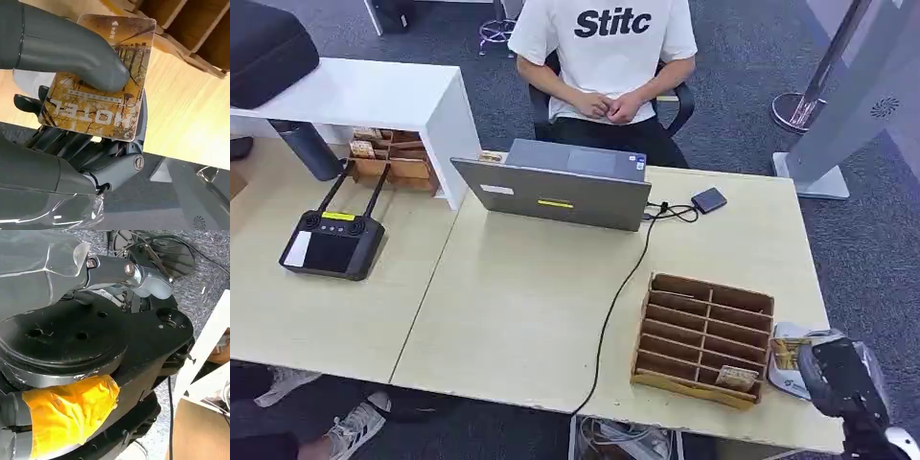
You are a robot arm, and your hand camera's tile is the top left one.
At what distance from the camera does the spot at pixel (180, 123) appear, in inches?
13.4 in, roughly.
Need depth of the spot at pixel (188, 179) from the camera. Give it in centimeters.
Roughly 142.7 cm from the viewpoint.
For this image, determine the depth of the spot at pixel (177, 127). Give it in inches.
Its depth is about 13.5 in.
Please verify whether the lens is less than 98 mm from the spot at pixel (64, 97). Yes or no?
No
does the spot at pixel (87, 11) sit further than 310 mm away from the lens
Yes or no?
No
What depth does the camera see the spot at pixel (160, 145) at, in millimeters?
Roughly 351 mm.
